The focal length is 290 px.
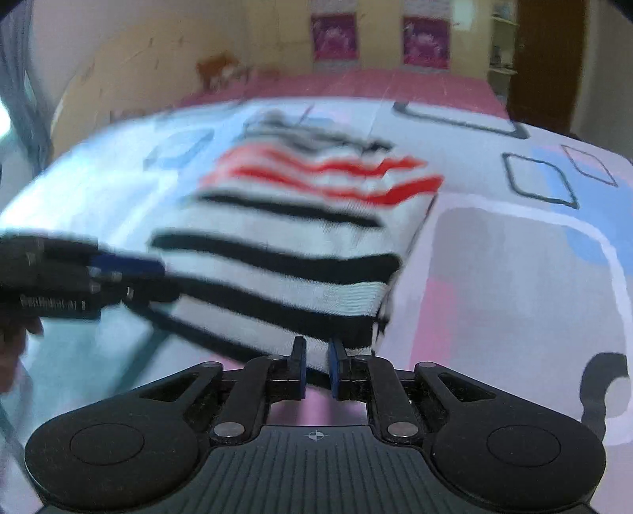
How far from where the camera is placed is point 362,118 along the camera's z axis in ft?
1.450

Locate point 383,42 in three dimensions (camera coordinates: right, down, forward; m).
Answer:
(0.542, -1.896, 1.829)

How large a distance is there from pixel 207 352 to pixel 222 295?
0.142 ft

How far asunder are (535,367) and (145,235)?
0.397 metres

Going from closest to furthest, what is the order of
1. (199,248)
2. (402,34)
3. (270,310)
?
1. (270,310)
2. (199,248)
3. (402,34)

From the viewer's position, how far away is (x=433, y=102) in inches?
44.04

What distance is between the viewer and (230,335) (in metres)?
0.197

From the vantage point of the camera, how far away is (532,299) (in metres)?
0.198

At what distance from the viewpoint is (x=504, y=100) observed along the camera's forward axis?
81.94 inches

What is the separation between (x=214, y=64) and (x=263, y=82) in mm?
412

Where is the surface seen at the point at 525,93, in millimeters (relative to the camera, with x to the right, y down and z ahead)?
(2057, -1781, 1967)

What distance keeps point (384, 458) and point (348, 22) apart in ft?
8.913

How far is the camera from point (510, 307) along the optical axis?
0.197m

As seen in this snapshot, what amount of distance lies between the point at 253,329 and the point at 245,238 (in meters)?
0.075

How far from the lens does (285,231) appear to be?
227 millimetres

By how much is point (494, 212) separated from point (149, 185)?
45.7 cm

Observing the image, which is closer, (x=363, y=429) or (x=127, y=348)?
(x=363, y=429)

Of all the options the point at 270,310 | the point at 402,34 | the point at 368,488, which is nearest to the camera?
the point at 368,488

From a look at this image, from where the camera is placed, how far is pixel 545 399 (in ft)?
0.473

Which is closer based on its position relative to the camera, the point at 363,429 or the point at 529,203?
the point at 363,429

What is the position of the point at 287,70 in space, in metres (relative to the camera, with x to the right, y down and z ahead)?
(-0.278, -1.849, 2.215)

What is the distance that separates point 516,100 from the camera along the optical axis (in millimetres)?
2057

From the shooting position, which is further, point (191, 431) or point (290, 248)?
point (290, 248)
